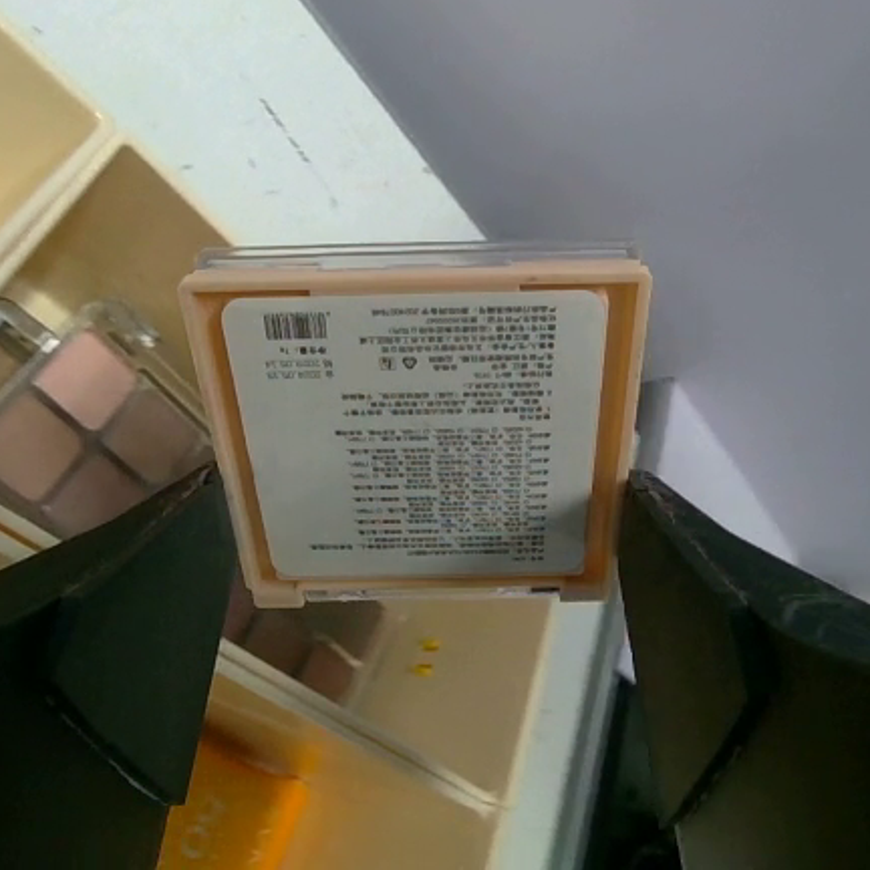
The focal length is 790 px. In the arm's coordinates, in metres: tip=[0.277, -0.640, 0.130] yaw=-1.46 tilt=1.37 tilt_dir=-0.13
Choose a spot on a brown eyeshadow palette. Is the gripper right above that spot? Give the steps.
Brown eyeshadow palette: at (93, 427)
Going straight down, the gripper lands at: (427, 483)
Error right in the picture ~ -0.028 m
Error up in the picture ~ 0.022 m
Picture right, in the arm's axes = (cos(yaw), sin(yaw)) = (cos(-1.46), sin(-1.46)) = (0.111, -0.994)
Picture up, in the arm's axes = (-sin(yaw), cos(yaw)) = (0.994, 0.111)
Move = error right * picture right + error up * picture up = -0.028 * (0.111, -0.994) + 0.022 * (0.994, 0.111) = (0.019, 0.030) m
Target = tip + move = (0.277, -0.640) + (0.019, 0.030) = (0.296, -0.610) m
Length of the move = sqrt(0.019**2 + 0.030**2) = 0.036 m
Lined up (within 0.02 m)? 0.036 >= 0.02, so no
